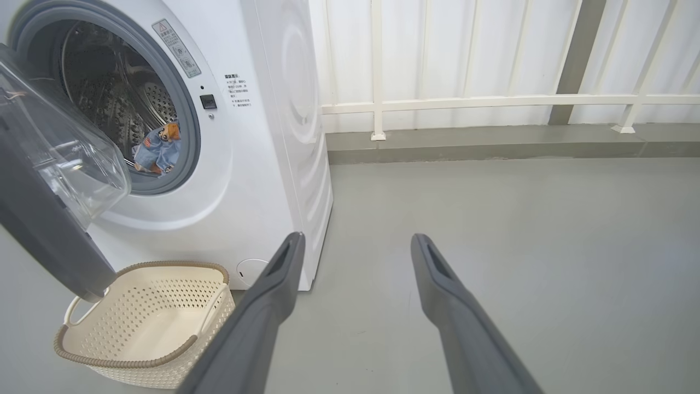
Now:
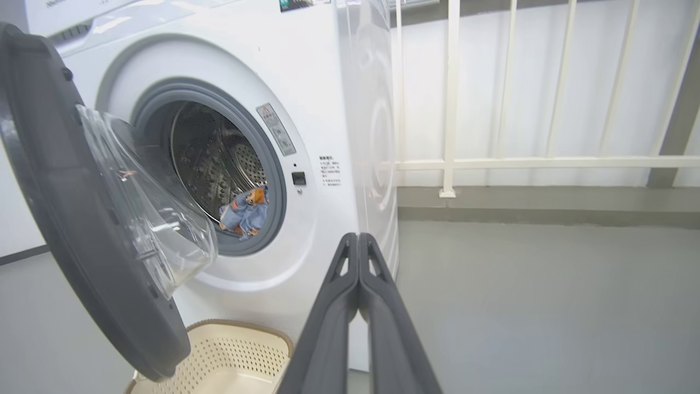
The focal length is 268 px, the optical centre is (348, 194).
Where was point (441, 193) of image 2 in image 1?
[372, 137]
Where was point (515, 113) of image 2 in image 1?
[438, 55]
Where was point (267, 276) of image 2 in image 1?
[193, 211]
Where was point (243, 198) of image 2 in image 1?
[156, 134]
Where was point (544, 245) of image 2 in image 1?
[460, 176]
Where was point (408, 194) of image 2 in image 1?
[342, 139]
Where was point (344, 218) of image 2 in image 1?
[258, 140]
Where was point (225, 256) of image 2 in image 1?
[142, 195]
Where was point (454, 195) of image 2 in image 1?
[384, 138]
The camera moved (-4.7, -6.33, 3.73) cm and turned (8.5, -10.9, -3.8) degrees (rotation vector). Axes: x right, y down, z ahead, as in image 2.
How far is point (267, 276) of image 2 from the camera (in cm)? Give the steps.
In image 1: (193, 211)
Lens distortion: small
Without the rotation = (193, 211) rotated by (-8.5, 10.9, 3.8) degrees = (251, 240)
Disparity in y = 240 - 276 = -36 px
Pixels from centre = 240 - 194 = 46 px
Depth = (focal length * move down - pixels from centre * move ahead) / disparity = (268 * (-6.33) - 46 * 3.73) / (-36) = (-1696.44 - 171.58) / (-36) = -1868.02 / (-36) = 51.9 cm
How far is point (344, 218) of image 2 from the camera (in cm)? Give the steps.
In image 1: (258, 140)
Lens distortion: small
Without the rotation = (258, 140) rotated by (-8.5, 10.9, 3.8) degrees = (315, 178)
Disparity in y = 178 - 218 = -40 px
Pixels from centre = 178 - 194 = -16 px
Depth = (focal length * move down - pixels from centre * move ahead) / disparity = (268 * (-6.33) - (-16) * 3.73) / (-40) = (-1696.44 - (-59.68)) / (-40) = -1636.76 / (-40) = 40.9 cm
